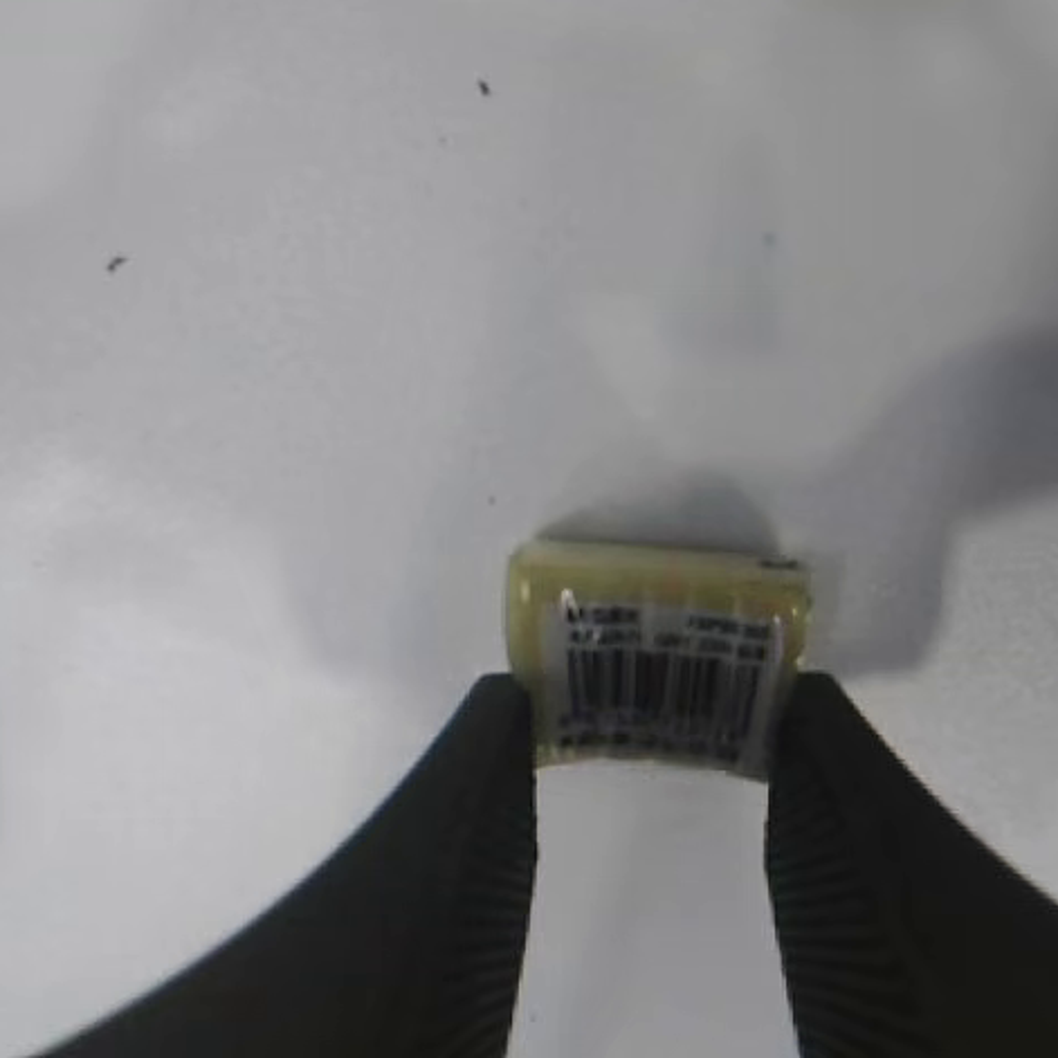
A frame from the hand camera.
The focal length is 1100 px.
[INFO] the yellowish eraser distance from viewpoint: 112 mm
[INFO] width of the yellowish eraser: 29 mm
